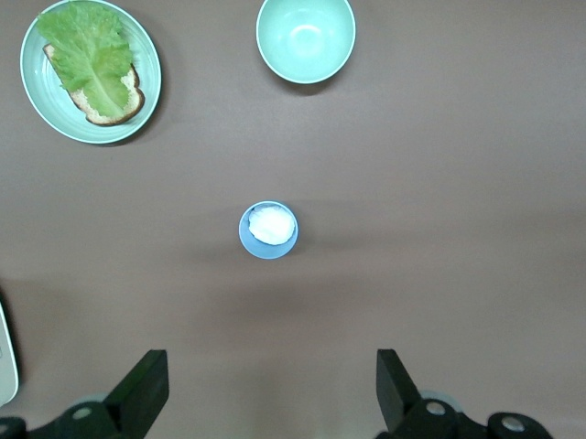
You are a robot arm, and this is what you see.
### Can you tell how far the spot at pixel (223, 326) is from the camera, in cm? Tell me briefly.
Approximately 61.6 centimeters.

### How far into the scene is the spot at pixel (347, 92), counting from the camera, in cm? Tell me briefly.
54.7 centimeters or so.

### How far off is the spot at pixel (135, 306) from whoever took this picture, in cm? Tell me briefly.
60.7 centimeters, roughly.

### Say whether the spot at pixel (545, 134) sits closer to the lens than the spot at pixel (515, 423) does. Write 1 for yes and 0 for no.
0

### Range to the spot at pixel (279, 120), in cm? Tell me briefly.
It's roughly 55.3 centimeters from the lens.

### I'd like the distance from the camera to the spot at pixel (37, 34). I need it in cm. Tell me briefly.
Looks like 51.8 centimeters.

